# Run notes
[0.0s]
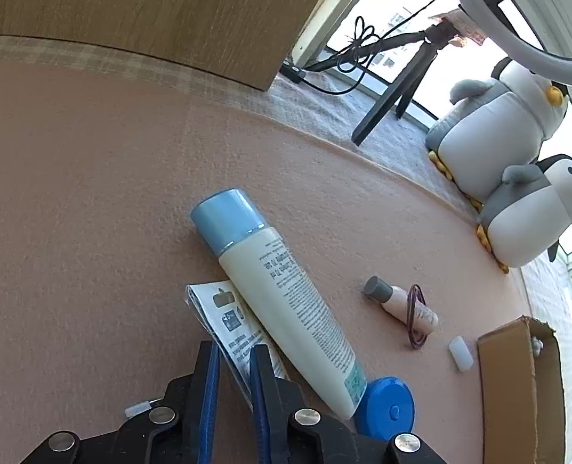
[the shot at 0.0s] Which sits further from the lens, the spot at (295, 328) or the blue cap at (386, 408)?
The blue cap at (386, 408).
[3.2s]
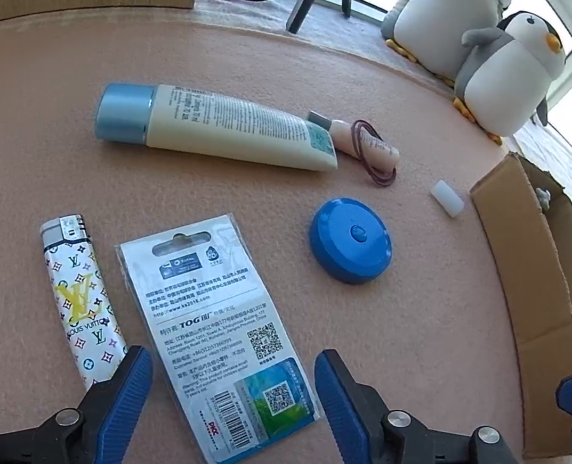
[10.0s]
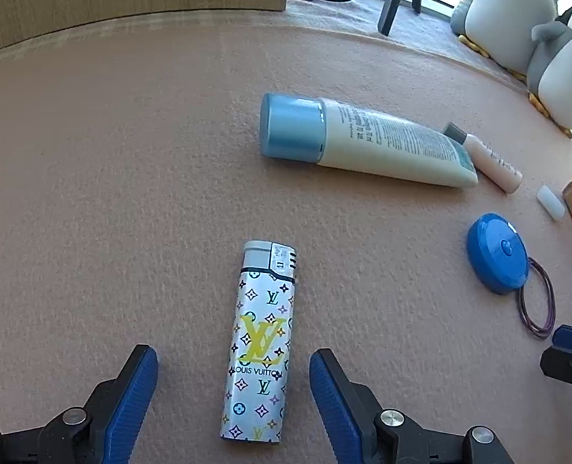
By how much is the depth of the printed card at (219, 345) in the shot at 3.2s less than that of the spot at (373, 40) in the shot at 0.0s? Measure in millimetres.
231 millimetres.
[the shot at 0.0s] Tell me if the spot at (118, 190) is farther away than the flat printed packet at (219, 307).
Yes.
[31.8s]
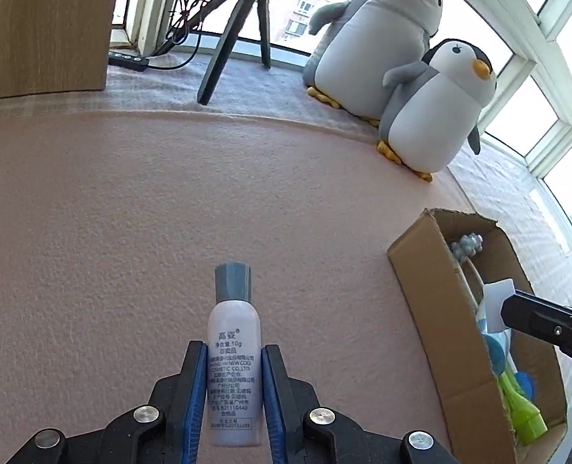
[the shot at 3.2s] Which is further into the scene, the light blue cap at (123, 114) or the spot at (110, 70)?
The spot at (110, 70).
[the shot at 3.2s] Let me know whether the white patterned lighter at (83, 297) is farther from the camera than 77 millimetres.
Yes.
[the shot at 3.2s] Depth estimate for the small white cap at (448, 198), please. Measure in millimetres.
248 millimetres.
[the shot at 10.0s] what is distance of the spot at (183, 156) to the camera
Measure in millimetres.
171 millimetres.
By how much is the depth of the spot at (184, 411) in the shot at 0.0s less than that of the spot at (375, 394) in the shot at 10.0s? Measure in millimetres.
53 millimetres.
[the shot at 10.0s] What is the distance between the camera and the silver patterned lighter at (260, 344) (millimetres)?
119 millimetres.
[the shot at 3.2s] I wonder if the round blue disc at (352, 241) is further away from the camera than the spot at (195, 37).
No.
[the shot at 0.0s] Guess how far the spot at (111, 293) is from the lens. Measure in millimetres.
146 millimetres.
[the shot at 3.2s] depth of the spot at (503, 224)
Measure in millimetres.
245 millimetres.
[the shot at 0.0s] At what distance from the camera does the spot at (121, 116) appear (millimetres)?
208 millimetres.
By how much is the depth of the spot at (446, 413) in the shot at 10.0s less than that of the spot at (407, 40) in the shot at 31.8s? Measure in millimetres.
271 millimetres.
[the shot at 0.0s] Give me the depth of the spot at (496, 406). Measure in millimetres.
246 millimetres.
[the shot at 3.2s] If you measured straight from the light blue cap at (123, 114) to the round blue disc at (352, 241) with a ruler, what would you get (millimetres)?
139 millimetres.
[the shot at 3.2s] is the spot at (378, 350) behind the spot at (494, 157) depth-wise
No.
